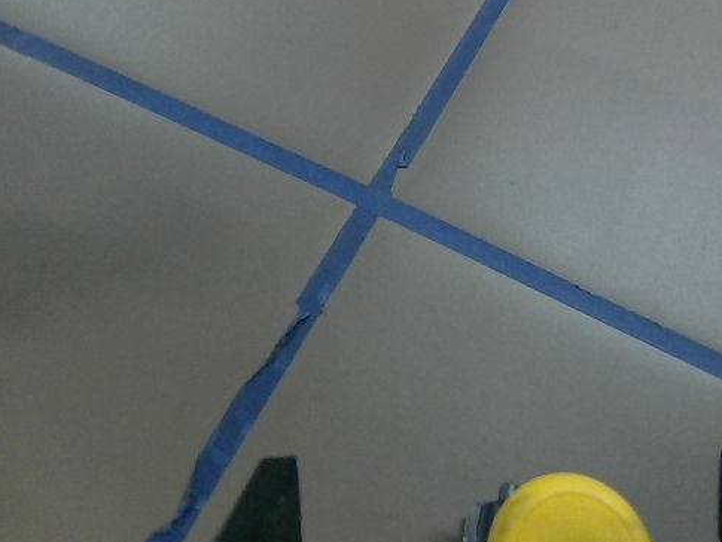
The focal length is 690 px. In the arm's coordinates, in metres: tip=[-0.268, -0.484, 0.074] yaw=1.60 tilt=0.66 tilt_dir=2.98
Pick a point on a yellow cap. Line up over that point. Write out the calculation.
Yellow cap: at (572, 535)
Where the gripper would land: (459, 521)
Offset right in the image: about 0.013 m
Offset up in the image: about -0.013 m
Image right, in the arm's axes = (cos(yaw), sin(yaw)) = (cos(1.60), sin(1.60)) = (-0.029, 1.000)
Image up, in the arm's axes = (-sin(yaw), cos(yaw)) = (-1.000, -0.029)
Move = offset right * image right + offset up * image up = 0.013 * (-0.029, 1.000) + (-0.013) * (-1.000, -0.029) = (0.013, 0.013) m
Goal = tip + move = (-0.268, -0.484) + (0.013, 0.013) = (-0.255, -0.471) m
Length of the move = sqrt(0.013^2 + 0.013^2) = 0.018 m
Lined up before moving (within 0.02 m)? 0.018 < 0.02, so yes
